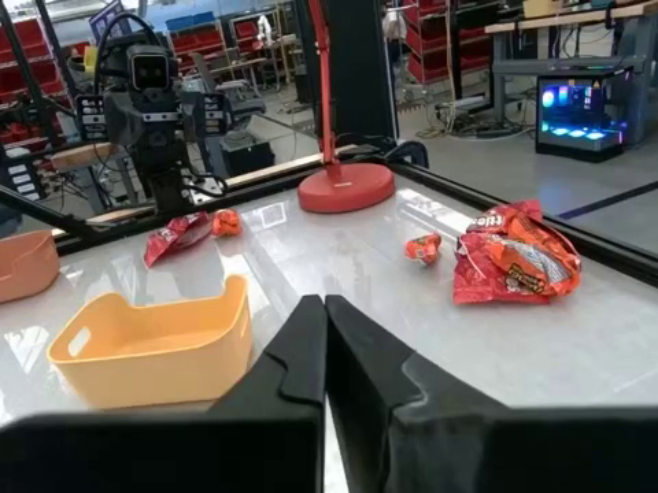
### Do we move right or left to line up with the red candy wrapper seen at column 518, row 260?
Right

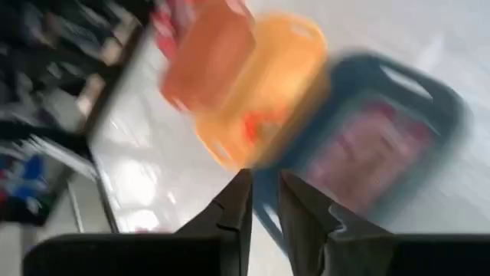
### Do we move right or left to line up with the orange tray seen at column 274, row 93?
Right

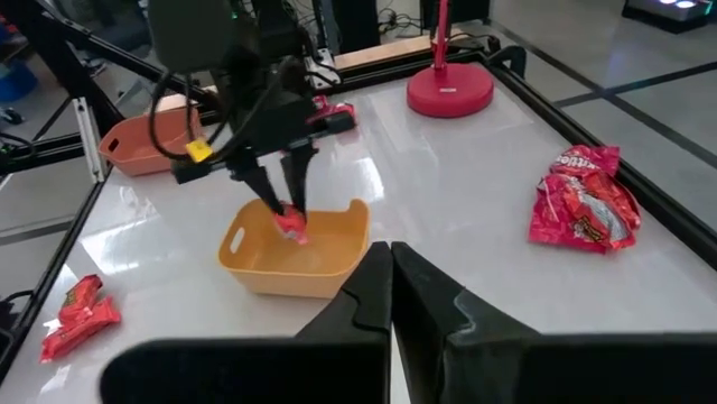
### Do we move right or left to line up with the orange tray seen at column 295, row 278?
Left

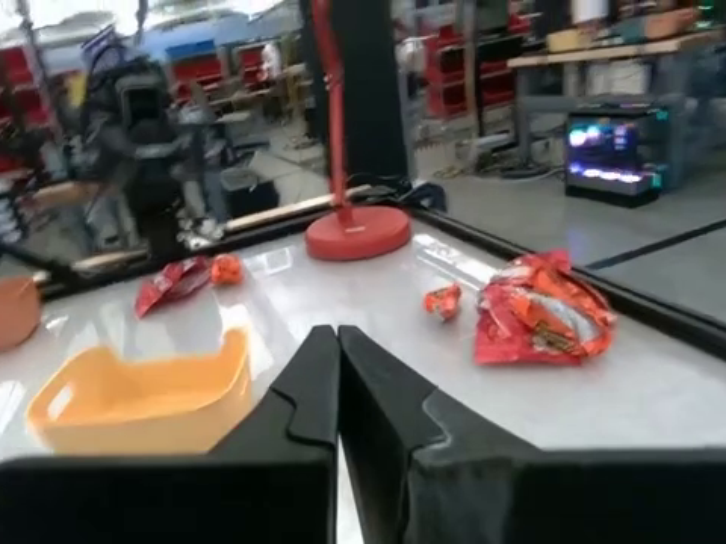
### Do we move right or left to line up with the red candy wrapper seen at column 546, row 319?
Right

